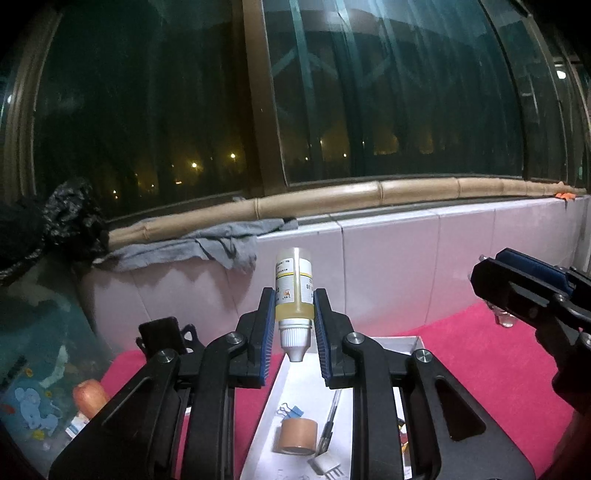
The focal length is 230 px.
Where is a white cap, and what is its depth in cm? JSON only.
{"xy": [294, 331], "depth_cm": 10.2}
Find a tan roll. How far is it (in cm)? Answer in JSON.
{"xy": [298, 434], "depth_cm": 21.5}
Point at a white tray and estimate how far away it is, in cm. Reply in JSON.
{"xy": [298, 384], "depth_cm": 34.3}
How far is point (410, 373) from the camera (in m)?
0.062
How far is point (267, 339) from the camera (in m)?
0.081
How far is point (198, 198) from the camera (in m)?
0.463
